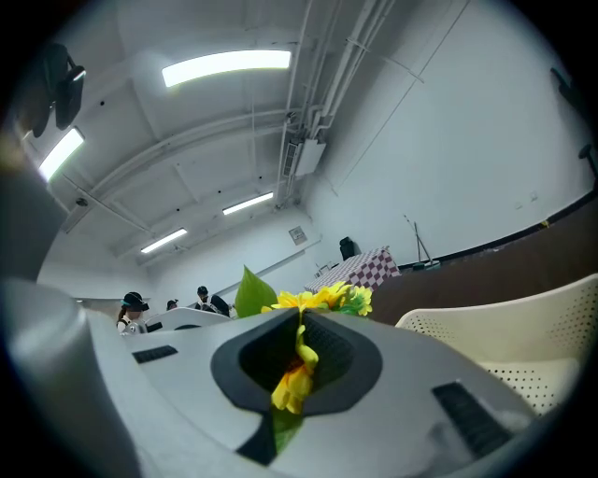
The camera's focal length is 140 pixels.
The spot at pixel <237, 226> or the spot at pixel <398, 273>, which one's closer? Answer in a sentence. The spot at pixel <398, 273> is closer.
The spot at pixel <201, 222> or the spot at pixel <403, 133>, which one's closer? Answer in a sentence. The spot at pixel <403, 133> is closer.
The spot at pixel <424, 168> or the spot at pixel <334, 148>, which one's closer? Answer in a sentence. The spot at pixel <424, 168> is closer.
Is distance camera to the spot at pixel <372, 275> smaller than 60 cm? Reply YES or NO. NO
